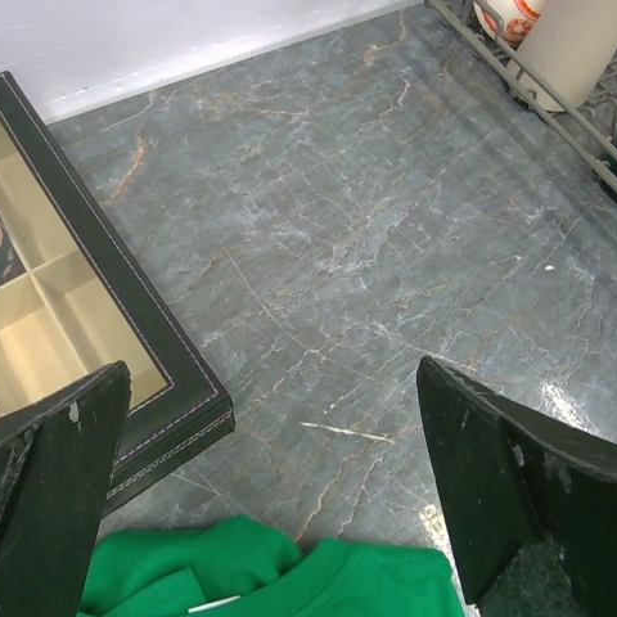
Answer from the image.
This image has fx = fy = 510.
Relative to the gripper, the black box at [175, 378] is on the left.
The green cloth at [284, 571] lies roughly 0.21 m from the fingertips.
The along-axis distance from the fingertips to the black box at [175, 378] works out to 0.08 m.
